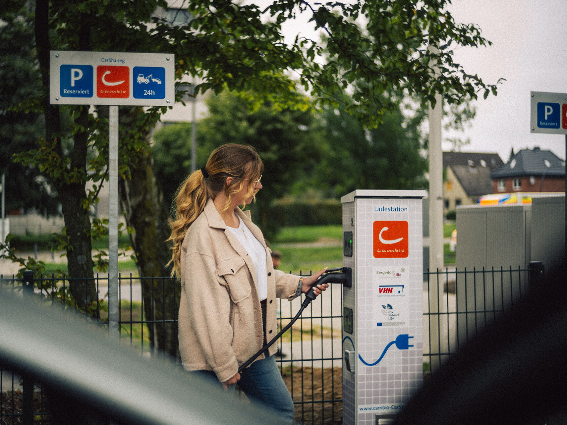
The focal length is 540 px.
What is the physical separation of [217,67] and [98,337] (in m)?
4.81

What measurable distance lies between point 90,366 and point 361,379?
2.99m

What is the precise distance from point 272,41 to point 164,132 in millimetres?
23558

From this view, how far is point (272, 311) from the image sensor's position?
2.80 m

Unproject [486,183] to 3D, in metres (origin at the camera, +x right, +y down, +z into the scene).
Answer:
(3.44, -0.49, 9.28)

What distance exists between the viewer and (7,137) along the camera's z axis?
19.4 meters

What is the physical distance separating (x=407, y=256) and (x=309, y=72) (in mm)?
2689

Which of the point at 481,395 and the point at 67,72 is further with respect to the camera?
the point at 67,72

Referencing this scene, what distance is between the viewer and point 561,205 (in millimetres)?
5184

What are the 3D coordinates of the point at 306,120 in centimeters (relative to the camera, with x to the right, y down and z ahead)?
(96, -390, 2304)

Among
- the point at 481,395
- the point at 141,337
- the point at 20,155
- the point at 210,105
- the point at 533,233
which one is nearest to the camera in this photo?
the point at 481,395

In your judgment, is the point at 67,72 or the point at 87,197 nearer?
the point at 67,72

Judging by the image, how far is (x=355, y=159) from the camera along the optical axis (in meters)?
22.2

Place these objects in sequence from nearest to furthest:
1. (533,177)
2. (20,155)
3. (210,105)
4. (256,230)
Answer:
(256,230), (20,155), (533,177), (210,105)

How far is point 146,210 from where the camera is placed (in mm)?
5846

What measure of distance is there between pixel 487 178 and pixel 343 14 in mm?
5602

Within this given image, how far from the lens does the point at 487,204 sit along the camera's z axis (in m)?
6.25

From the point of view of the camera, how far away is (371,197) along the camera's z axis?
131 inches

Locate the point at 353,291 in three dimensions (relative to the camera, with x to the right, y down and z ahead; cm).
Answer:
(42, 48, 332)

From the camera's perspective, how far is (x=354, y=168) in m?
21.8

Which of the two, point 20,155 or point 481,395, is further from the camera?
point 20,155

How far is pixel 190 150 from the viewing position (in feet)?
87.6

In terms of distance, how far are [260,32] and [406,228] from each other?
2.78 meters
